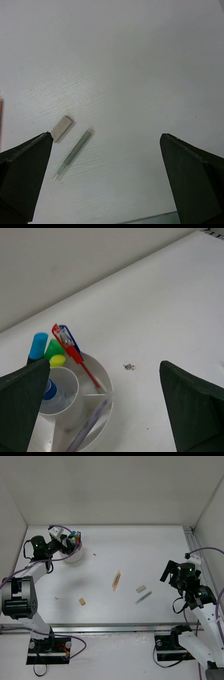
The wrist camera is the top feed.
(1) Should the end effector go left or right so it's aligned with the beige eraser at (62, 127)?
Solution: The beige eraser at (62, 127)? left.
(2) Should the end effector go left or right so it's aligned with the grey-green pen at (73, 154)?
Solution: The grey-green pen at (73, 154)? left.
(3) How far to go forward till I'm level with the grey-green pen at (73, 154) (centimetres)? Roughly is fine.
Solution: About 8 centimetres, forward only.
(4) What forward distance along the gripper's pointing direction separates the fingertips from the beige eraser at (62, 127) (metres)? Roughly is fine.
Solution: I'd say 0.12 metres.
